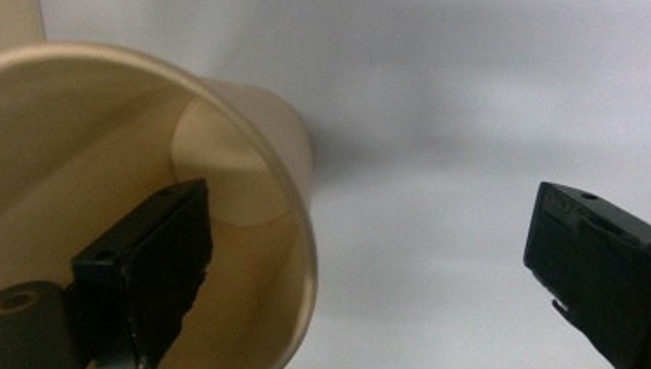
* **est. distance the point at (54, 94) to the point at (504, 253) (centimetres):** 15.0
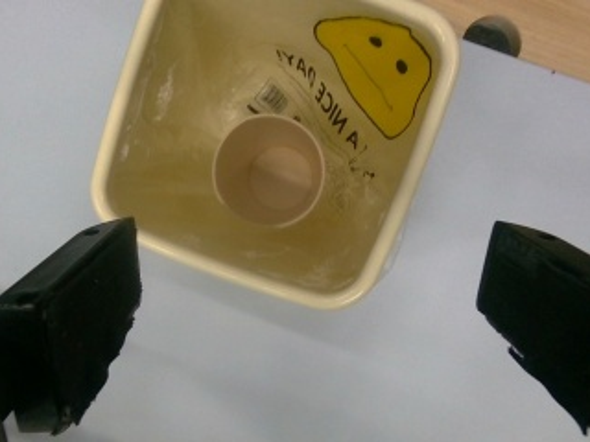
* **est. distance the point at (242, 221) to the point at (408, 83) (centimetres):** 14.3
